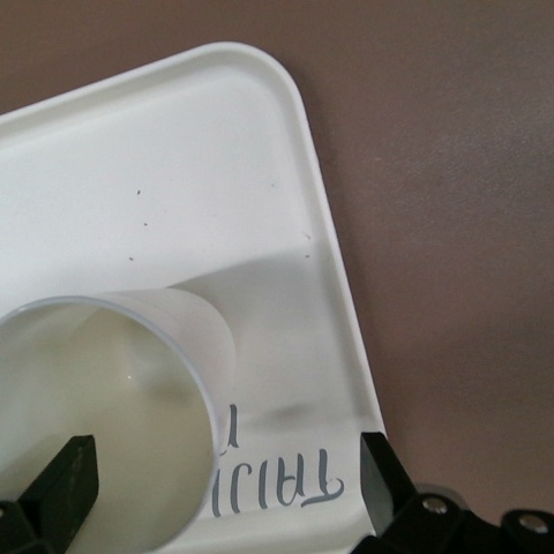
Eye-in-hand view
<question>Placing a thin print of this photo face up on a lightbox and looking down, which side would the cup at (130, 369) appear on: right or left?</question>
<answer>left</answer>
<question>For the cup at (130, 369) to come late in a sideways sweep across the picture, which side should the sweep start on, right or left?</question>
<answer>right</answer>
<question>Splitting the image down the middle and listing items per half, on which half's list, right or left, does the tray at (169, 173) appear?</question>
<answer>left</answer>
